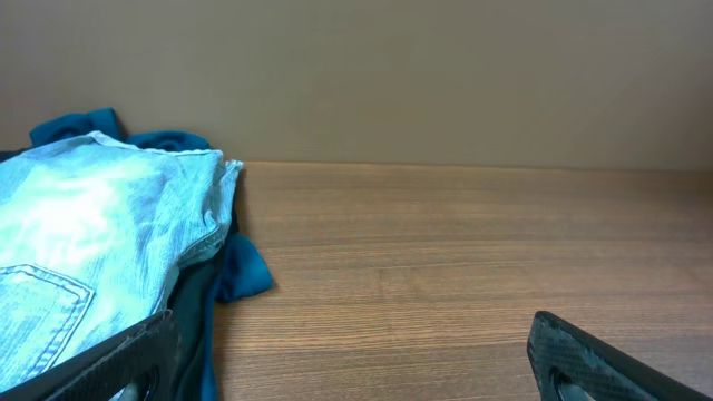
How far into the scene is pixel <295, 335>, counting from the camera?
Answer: Pixel <295, 335> appears at a camera distance of 12.0in.
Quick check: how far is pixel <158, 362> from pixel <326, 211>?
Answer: Pixel <158, 362> and pixel <326, 211> sit about 15.9in from each other.
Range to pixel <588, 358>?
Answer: Seen from the camera, pixel <588, 358> lies at a depth of 2.8in.
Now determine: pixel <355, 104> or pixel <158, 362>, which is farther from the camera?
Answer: When pixel <355, 104> and pixel <158, 362> are compared by camera distance, the farther is pixel <355, 104>.
